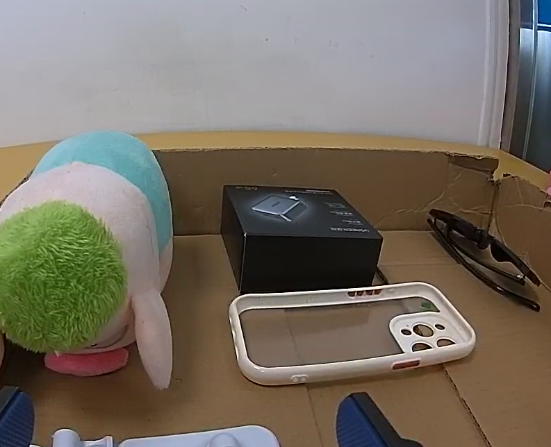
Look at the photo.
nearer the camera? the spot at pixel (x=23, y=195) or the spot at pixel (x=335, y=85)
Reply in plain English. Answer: I'd say the spot at pixel (x=23, y=195).
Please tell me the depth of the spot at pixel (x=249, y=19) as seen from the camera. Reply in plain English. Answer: I'd say 77.3cm.
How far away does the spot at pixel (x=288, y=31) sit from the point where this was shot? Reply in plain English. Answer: 79.9cm or so.
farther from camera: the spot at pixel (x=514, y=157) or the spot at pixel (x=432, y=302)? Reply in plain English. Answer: The spot at pixel (x=514, y=157) lies farther out.
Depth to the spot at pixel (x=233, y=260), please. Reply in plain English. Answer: Looks like 30.4cm.
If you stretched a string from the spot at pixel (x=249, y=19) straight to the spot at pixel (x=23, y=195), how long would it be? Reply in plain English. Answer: Roughly 71.9cm in a straight line.
